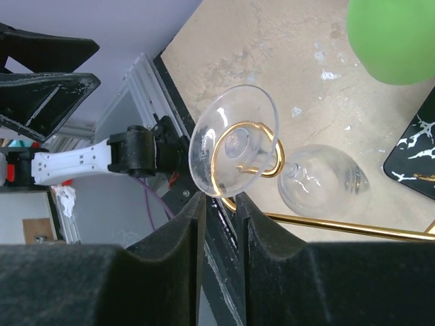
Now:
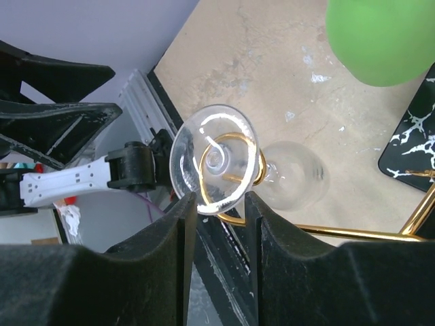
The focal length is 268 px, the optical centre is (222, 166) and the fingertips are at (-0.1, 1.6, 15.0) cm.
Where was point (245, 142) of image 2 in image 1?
[264, 132]
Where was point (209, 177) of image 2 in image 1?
[223, 165]
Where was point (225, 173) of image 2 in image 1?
[239, 162]
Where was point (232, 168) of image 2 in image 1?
[247, 157]
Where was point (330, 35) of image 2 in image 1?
[350, 29]
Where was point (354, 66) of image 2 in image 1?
[371, 61]
